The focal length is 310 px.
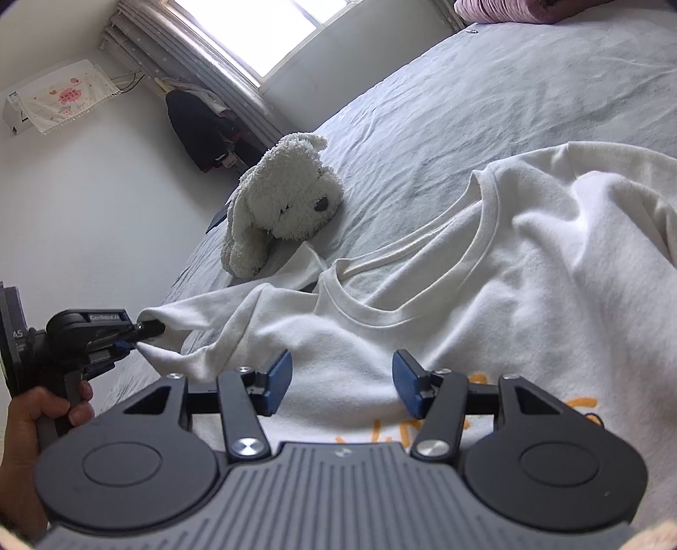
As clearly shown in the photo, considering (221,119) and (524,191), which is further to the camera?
(221,119)

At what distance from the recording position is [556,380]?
9.6cm

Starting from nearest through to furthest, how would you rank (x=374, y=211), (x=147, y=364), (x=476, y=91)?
(x=374, y=211) → (x=476, y=91) → (x=147, y=364)

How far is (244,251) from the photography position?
1.447 ft

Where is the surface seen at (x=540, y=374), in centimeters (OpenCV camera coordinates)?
(8.0, 3.7, 10.4)

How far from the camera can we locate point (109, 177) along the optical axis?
162.5 cm

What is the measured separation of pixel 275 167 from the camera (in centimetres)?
36.4

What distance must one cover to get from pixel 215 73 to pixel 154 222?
123.1 centimetres

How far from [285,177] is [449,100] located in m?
0.276

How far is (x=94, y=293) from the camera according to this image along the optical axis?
1401 mm

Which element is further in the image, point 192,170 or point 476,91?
point 192,170

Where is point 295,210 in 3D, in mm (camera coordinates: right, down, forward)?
(-56, -89, 388)

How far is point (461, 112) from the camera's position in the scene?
33.5cm

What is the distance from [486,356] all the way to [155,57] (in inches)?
118.63

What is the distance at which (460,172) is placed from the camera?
0.252m

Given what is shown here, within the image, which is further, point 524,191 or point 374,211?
point 374,211

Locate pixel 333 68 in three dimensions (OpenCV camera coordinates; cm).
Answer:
(-5.2, -155.1, 191.9)

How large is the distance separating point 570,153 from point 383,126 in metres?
0.445

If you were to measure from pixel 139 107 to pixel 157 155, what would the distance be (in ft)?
1.752

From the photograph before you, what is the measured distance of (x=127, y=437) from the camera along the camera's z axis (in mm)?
52

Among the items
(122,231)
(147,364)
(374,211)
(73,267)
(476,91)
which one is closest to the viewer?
(374,211)

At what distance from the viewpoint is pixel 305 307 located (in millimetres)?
226

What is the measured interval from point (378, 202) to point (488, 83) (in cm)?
25.7
